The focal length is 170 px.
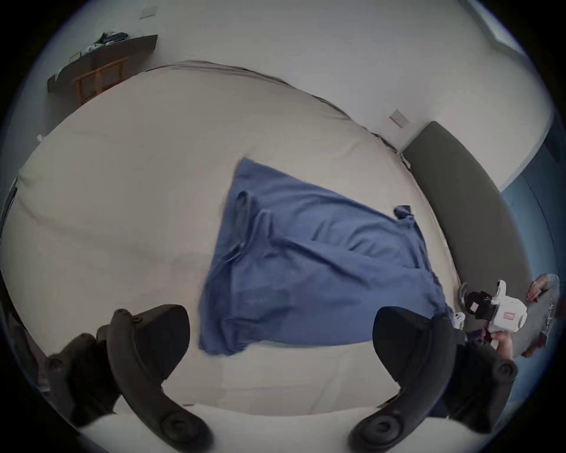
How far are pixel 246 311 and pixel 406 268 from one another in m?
0.42

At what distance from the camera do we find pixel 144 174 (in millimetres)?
211

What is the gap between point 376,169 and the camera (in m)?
0.62

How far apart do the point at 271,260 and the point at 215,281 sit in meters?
0.08

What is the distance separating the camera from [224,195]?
0.26 metres

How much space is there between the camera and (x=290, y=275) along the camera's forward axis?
233 millimetres

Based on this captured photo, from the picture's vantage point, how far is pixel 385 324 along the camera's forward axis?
0.07 meters

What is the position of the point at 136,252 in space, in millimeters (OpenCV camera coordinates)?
(-190, 33, 162)

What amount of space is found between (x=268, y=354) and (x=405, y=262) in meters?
0.41

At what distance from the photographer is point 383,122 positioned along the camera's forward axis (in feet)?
3.37

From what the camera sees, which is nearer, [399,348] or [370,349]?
[399,348]

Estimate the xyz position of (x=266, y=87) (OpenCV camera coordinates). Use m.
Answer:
(-0.088, -0.720, 0.665)

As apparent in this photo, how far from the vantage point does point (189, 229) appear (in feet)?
0.69

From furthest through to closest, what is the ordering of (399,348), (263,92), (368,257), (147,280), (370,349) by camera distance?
(263,92) → (368,257) → (370,349) → (147,280) → (399,348)

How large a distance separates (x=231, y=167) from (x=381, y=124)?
137.4 centimetres

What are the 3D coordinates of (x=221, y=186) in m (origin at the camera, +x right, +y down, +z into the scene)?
(-0.104, -0.068, 0.263)

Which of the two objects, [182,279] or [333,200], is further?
[333,200]

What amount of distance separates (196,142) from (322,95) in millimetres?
1114

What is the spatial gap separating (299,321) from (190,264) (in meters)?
0.16

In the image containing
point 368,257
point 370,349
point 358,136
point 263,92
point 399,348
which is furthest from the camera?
point 358,136

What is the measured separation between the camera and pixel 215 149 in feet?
0.98

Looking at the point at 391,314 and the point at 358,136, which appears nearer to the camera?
the point at 391,314

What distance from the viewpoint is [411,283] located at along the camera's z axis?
345 millimetres
